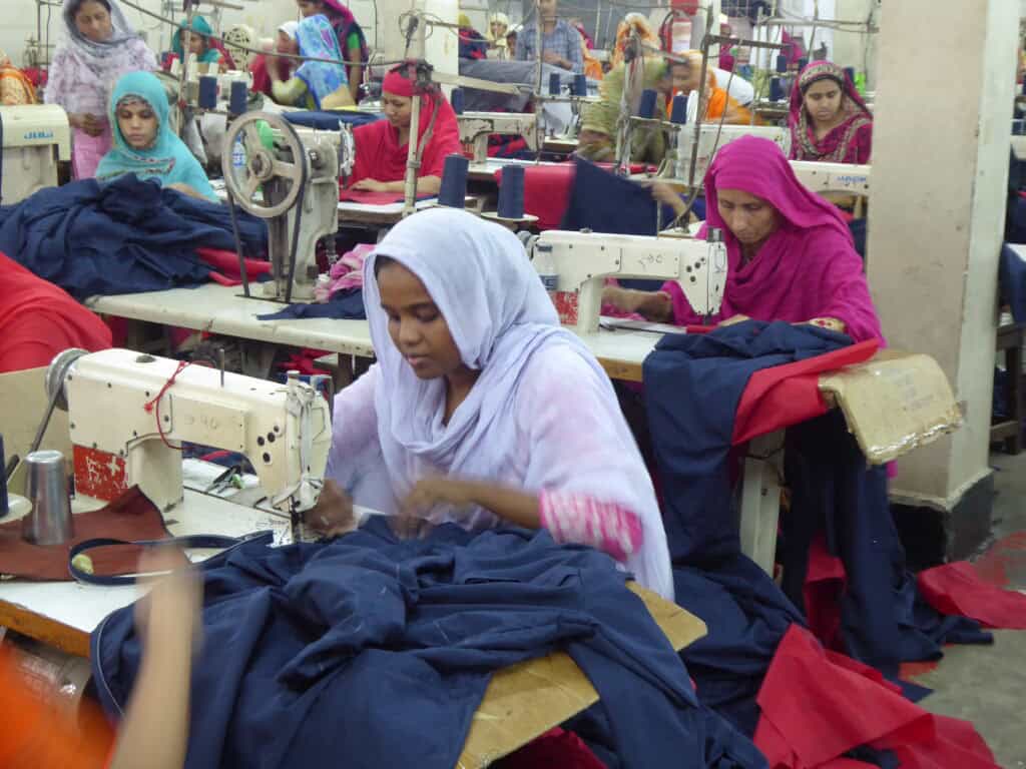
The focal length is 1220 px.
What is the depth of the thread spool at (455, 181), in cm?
359.8
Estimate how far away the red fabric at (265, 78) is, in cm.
833.6
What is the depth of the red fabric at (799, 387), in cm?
245.9
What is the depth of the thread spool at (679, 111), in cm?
534.0
